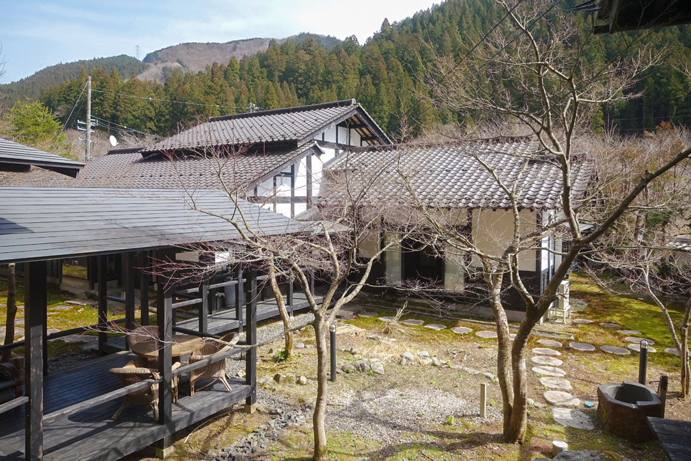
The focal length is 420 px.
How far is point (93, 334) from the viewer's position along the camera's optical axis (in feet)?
33.9

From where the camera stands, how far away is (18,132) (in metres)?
14.3

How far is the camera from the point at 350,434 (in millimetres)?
5645

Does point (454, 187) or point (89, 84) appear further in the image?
point (89, 84)

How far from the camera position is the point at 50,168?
15.4 ft

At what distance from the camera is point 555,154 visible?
13.1ft

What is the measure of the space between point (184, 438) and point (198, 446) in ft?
0.97

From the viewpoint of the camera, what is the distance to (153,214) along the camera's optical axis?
591 centimetres

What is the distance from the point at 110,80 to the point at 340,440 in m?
43.9

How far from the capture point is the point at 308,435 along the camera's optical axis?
5629 millimetres

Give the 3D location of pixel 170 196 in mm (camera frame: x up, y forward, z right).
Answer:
(602, 7457, -3080)

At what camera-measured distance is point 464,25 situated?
24.4 metres

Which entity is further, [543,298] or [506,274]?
[506,274]

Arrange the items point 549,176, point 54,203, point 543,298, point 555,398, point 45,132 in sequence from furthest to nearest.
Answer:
point 45,132, point 549,176, point 555,398, point 54,203, point 543,298

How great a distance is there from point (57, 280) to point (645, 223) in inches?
760

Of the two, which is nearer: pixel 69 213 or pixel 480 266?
pixel 69 213

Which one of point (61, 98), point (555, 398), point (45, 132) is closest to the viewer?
point (555, 398)

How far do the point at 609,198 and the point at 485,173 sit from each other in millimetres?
4635

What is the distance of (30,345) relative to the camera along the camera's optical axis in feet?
12.7

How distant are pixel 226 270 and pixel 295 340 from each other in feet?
7.76

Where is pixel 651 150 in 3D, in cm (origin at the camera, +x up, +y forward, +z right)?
(300, 1597, 1151)

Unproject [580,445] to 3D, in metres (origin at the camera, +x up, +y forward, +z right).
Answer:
(-2.73, 5.39, 2.99)

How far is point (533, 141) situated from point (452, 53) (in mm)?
5509
